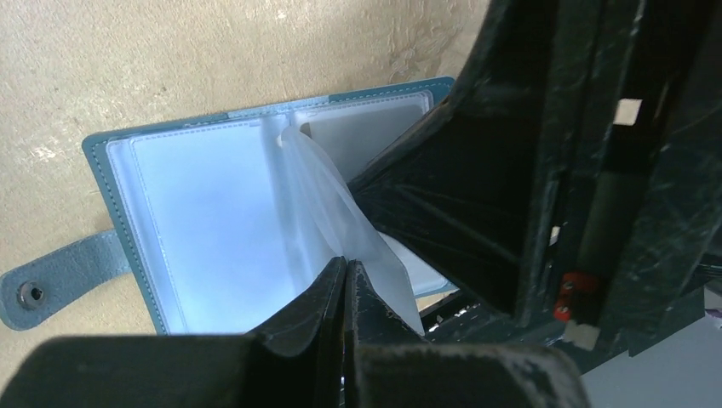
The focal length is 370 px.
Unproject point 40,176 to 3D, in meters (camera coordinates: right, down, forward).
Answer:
(-0.133, -0.013, 0.148)

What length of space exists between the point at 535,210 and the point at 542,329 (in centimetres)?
20.4

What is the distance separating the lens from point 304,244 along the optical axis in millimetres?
178

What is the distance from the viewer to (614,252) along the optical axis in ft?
0.249

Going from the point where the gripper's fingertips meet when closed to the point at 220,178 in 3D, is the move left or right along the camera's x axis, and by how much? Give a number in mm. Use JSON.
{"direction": "left", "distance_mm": 56}

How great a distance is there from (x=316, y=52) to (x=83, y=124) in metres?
0.098

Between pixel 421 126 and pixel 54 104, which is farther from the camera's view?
pixel 54 104

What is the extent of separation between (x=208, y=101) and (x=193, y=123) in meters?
0.011

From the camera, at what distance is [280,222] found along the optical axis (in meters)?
0.172

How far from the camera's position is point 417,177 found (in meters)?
0.112

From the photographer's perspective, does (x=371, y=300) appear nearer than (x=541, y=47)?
No

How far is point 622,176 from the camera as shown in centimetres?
6.7

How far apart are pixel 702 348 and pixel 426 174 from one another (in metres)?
0.339

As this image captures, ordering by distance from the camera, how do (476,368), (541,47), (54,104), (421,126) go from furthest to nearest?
(54,104) > (421,126) > (541,47) > (476,368)

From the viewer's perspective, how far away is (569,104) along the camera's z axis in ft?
0.204

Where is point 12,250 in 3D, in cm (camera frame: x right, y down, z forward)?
(-15.3, 1.9, 15.6)

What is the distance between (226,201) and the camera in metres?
0.164

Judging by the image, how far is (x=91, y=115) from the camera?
144 mm

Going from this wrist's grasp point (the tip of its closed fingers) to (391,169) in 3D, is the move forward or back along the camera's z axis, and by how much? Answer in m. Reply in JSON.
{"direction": "back", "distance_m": 0.031}

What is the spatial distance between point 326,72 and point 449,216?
8.9cm

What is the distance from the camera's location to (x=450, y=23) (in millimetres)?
162

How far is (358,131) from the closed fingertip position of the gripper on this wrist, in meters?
0.061

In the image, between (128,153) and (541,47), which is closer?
(541,47)

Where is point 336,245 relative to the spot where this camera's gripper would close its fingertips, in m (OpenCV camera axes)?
(-0.004, -0.009, -0.001)

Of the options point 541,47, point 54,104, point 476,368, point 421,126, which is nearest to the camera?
point 476,368

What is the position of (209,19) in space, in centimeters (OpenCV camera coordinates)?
(-6.1, -7.3, 14.1)
